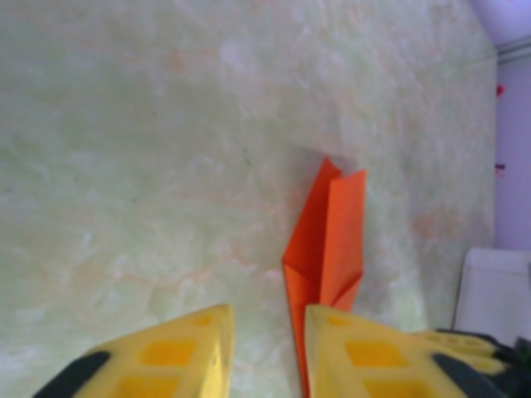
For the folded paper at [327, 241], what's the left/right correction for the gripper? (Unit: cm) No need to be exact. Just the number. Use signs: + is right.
4
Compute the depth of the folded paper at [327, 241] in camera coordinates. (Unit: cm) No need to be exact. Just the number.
25
